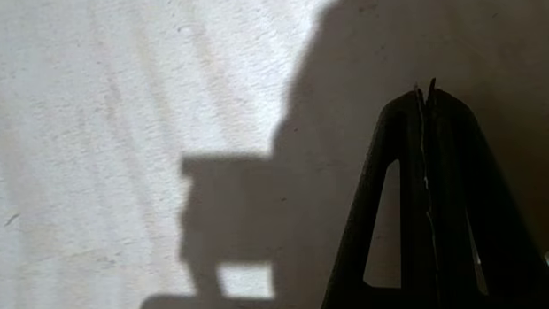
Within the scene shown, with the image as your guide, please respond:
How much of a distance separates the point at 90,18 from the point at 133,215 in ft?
0.164

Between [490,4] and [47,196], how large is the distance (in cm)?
11.4

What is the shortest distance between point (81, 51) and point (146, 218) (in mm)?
44

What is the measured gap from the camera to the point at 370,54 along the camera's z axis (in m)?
0.133

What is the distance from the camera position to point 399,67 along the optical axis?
5.15 inches

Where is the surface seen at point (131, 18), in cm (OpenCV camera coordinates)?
(-3.4, -3.4, 14.8)

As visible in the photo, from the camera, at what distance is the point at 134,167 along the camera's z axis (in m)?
0.144

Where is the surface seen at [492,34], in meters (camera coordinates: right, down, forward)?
(0.050, -0.028, 0.126)

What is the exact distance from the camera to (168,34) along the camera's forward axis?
14.5 centimetres

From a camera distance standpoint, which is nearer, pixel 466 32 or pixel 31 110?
pixel 466 32

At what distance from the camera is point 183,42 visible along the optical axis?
144mm

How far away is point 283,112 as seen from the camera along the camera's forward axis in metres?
0.137

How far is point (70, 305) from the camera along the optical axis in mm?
147

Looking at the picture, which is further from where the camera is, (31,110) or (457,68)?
(31,110)

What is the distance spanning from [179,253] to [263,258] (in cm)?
2.0

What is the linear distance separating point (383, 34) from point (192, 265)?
70 mm

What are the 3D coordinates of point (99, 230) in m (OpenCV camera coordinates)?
(-0.040, 0.018, 0.146)

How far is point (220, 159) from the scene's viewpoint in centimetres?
13.9

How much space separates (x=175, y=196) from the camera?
0.465ft

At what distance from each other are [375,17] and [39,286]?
10.1 cm
